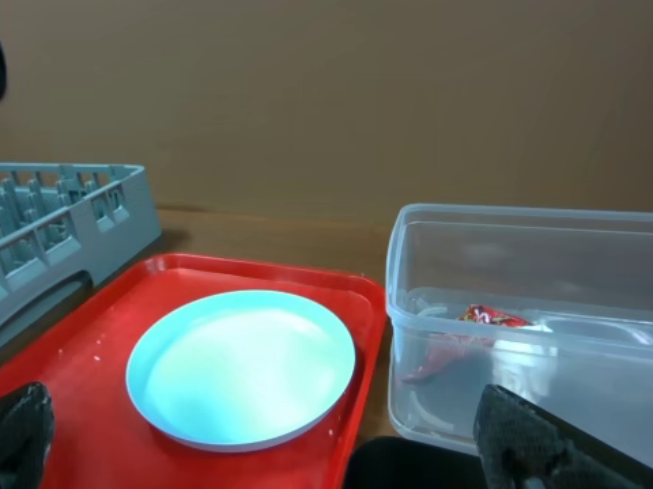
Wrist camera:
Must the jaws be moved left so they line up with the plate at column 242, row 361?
yes
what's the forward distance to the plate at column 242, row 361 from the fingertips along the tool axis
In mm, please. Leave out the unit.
228
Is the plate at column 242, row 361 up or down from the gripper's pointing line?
down
